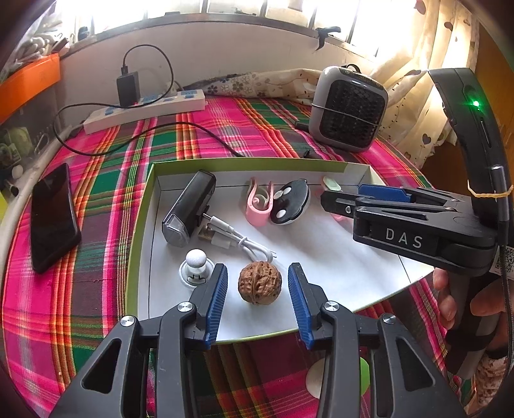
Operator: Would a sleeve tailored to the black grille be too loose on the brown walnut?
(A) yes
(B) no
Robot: (A)
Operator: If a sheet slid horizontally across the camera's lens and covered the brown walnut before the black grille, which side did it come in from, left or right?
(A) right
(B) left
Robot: (B)
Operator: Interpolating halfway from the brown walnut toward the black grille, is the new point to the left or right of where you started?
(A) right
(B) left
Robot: (A)
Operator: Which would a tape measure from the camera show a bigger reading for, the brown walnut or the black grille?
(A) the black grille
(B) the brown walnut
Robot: (A)
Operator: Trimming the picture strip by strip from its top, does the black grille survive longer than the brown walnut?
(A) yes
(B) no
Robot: (B)
